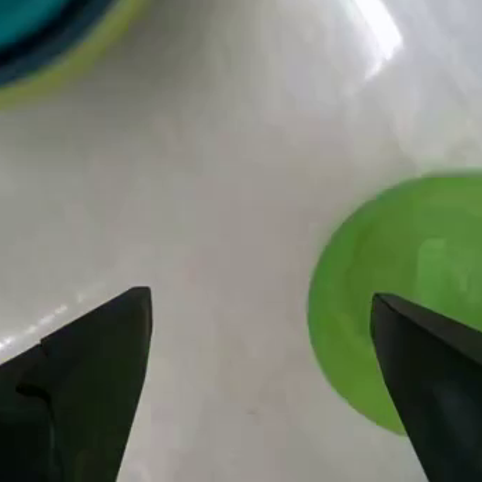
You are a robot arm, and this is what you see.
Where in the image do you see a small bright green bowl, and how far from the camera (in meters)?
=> (467, 292), 0.21 m
